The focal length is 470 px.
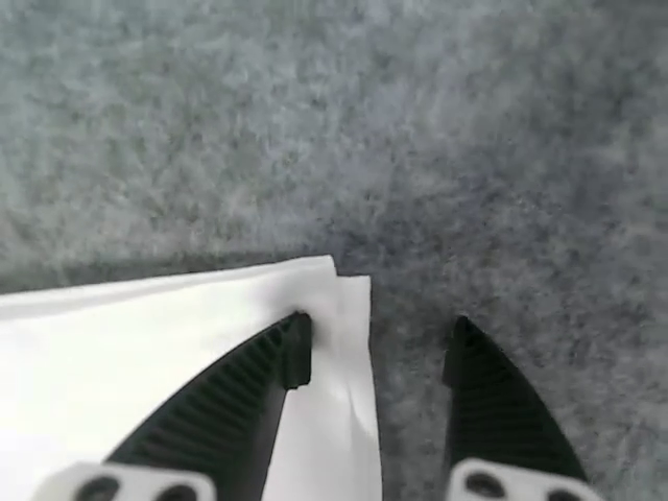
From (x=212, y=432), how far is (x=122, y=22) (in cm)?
8.8

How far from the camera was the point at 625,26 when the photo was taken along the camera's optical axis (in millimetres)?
104

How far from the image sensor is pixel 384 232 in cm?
11.5

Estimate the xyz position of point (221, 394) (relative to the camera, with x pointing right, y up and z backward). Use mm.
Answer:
(-25, -29, -96)

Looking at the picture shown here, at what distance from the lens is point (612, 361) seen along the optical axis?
0.405ft

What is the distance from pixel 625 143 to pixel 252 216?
89mm

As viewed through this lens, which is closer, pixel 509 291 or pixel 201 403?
pixel 201 403

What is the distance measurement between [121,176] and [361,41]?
0.06 metres

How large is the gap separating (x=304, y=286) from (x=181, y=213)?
0.115 feet

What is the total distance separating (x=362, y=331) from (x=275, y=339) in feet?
0.08

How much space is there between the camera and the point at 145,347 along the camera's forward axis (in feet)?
0.43

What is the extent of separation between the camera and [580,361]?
0.405ft

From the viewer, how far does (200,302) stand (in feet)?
0.41

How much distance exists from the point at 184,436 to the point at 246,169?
0.193 feet

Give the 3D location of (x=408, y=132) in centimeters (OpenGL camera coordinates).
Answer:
(1.5, 2.8, -10.9)

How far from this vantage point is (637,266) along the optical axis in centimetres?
11.7

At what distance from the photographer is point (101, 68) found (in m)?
0.10

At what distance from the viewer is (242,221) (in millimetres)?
113

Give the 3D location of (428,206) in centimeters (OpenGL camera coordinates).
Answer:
(2.1, 1.1, -11.3)

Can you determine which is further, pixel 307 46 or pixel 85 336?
pixel 85 336

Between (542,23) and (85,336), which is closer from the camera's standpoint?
(542,23)
